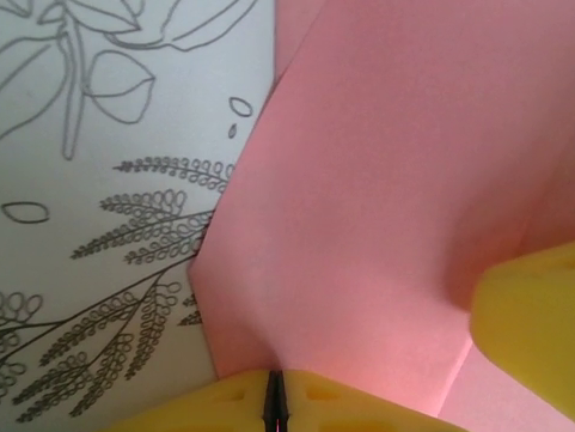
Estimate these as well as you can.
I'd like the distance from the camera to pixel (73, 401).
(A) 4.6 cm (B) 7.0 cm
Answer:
(B)
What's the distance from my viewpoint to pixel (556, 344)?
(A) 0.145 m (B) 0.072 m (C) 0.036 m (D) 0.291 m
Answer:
(B)
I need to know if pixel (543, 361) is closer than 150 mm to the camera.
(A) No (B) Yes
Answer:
(B)
